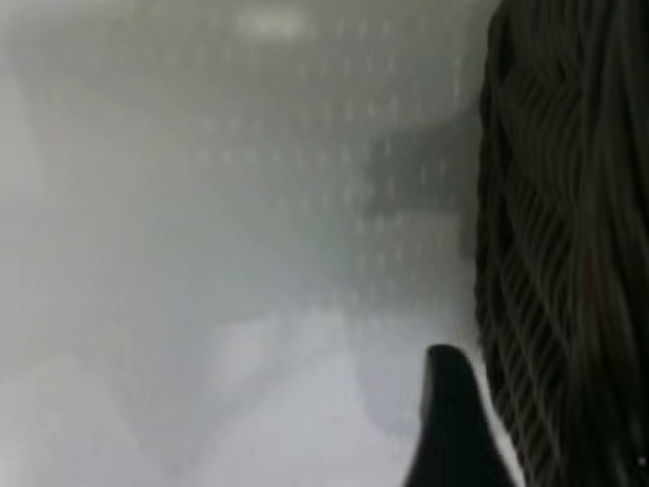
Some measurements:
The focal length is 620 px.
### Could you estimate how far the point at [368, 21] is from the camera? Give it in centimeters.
About 16.3 centimeters from the camera.

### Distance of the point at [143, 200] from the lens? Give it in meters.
Its depth is about 0.169 meters.

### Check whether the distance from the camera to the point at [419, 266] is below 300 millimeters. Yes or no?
yes

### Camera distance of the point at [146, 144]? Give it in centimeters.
16.3 centimeters or so.

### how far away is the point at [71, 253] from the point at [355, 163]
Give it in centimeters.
~8.3 centimeters

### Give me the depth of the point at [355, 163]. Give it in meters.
Around 0.180 meters.

